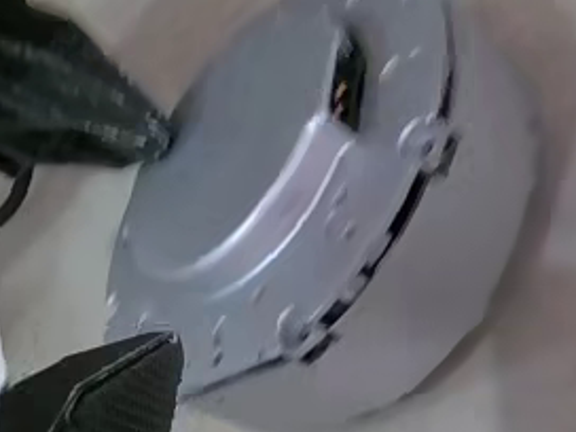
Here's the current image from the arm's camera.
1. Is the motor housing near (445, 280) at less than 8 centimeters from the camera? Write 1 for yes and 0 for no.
0
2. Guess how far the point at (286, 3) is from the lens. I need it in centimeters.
18 centimeters
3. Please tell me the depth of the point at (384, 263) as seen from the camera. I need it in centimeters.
13 centimeters
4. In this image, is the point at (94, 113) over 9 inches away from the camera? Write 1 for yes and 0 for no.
0
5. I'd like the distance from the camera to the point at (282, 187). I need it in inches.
6 inches
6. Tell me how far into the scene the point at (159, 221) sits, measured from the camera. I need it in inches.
7 inches
